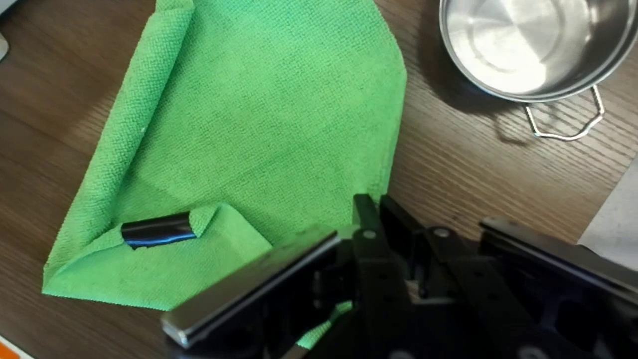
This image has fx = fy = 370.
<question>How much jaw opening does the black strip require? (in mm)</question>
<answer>17</answer>
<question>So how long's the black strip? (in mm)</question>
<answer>44</answer>
